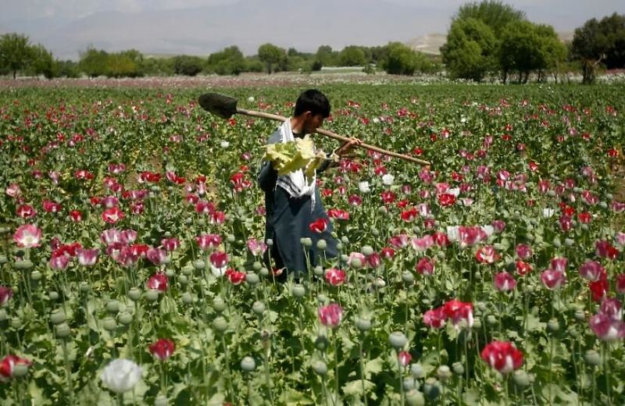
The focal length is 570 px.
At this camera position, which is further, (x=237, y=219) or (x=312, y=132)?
(x=237, y=219)

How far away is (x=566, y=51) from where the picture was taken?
50.9 m

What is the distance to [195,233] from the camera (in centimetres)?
511

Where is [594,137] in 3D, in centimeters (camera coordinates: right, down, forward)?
(460, -106, 927)

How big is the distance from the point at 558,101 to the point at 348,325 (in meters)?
15.2

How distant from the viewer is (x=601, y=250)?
3018 mm

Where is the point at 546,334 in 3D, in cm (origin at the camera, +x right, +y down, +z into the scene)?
(126, 71, 307)

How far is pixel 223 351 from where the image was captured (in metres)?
2.97

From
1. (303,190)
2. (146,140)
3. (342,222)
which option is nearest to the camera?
(303,190)

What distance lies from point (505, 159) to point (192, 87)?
22937 mm

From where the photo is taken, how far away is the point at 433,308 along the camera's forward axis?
128 inches

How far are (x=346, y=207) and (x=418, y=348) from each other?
264 cm

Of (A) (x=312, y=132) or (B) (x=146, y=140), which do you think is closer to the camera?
(A) (x=312, y=132)

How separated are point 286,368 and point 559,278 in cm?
156

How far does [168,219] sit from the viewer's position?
5000 mm

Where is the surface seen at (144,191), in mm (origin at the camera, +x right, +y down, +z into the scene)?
(-1461, -98, 4926)

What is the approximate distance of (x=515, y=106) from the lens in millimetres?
14383

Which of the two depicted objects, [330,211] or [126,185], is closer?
[330,211]

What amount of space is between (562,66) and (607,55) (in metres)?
25.2

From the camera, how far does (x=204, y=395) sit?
2410 mm

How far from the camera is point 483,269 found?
151 inches

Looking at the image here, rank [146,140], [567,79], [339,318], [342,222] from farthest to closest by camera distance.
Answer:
[567,79] → [146,140] → [342,222] → [339,318]

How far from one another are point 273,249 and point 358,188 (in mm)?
1538
